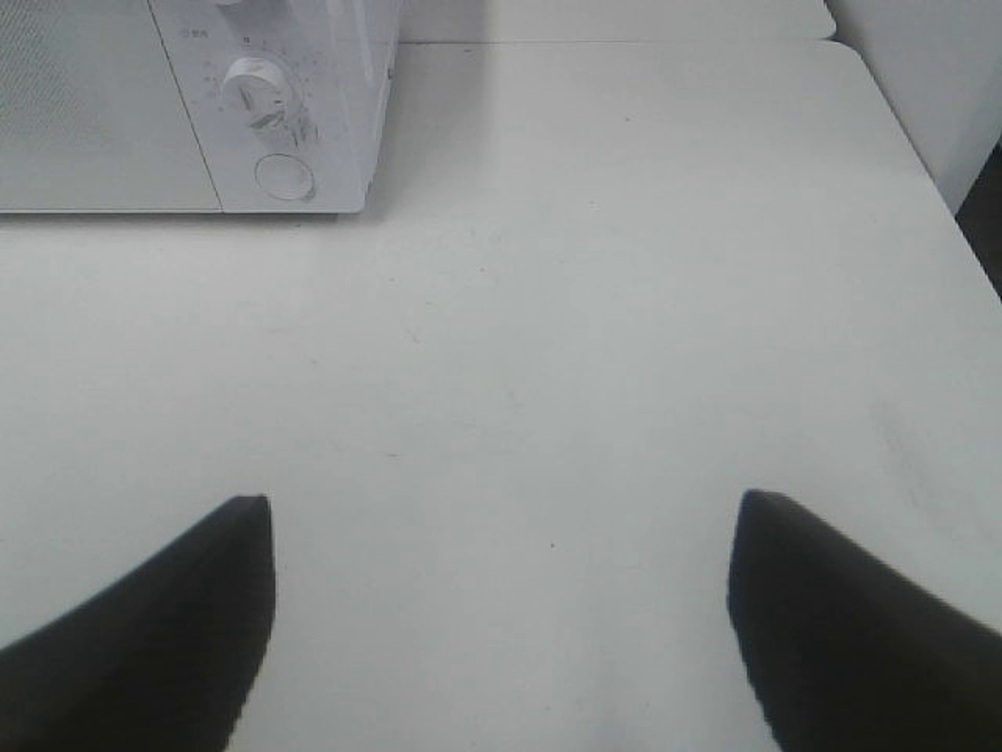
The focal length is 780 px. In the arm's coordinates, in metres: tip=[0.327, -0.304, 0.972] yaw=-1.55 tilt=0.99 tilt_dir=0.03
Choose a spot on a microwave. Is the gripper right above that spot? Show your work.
Microwave: at (188, 101)
Spot straight below the gripper: below the image
Error right in the image ~ -0.175 m
Error up in the image ~ 0.340 m
Image right, in the arm's axes = (cos(yaw), sin(yaw)) = (cos(-1.55), sin(-1.55)) = (0.021, -1.000)
Image up, in the arm's axes = (-sin(yaw), cos(yaw)) = (1.000, 0.021)
Move = error right * image right + error up * image up = -0.175 * (0.021, -1.000) + 0.340 * (1.000, 0.021) = (0.336, 0.182) m
New position = tip + move = (0.327, -0.304) + (0.336, 0.182) = (0.663, -0.122) m
Length of the move = sqrt(0.336**2 + 0.182**2) = 0.382 m
Lined up (within 0.02 m)? 0.382 >= 0.02, so no
